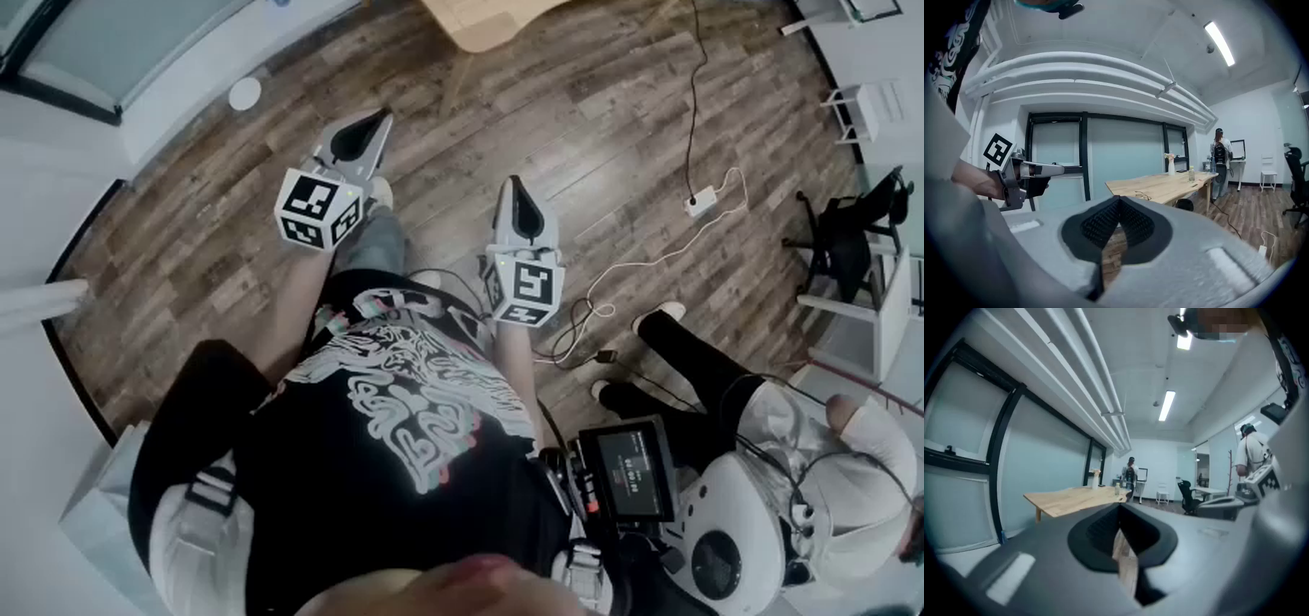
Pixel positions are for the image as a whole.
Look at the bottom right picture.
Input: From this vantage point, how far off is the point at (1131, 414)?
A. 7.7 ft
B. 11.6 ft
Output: B. 11.6 ft
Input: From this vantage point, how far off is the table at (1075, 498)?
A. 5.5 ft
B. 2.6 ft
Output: B. 2.6 ft
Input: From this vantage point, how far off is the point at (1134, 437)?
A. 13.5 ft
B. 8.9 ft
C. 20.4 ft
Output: A. 13.5 ft
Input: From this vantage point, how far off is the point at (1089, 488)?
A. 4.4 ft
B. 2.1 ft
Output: A. 4.4 ft
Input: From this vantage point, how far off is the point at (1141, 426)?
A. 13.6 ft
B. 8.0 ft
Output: A. 13.6 ft
